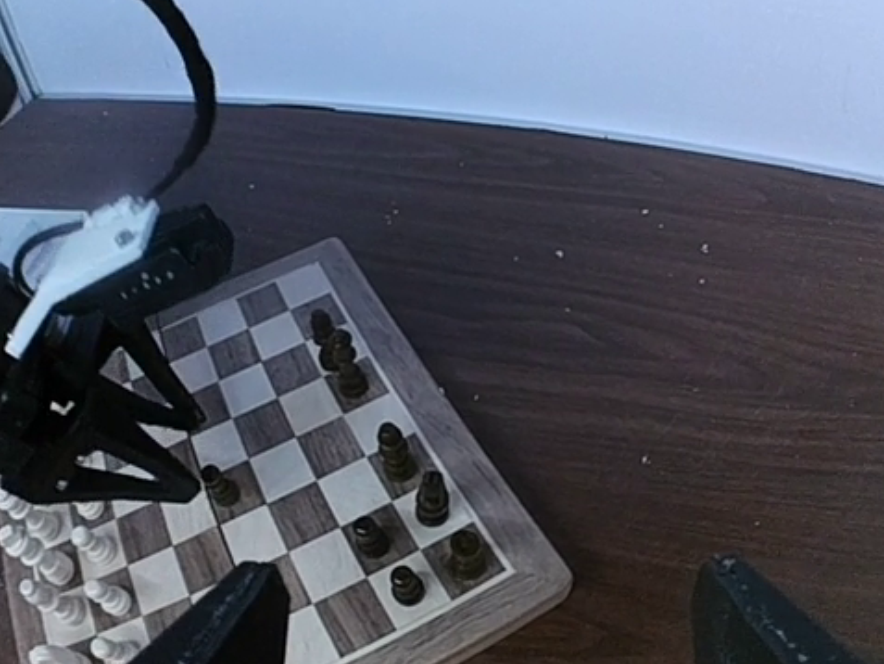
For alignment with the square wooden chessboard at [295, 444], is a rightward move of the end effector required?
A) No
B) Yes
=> A
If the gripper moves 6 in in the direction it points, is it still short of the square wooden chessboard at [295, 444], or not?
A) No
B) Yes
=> B
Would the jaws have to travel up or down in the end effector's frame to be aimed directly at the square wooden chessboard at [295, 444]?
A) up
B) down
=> B
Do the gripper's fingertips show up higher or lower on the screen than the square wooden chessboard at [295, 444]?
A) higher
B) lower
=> B
